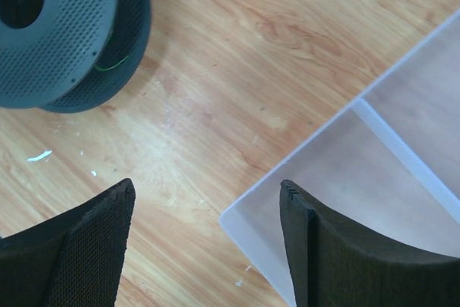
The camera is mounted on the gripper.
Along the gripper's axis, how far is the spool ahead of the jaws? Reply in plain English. It's 0.183 meters.
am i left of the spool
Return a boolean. False
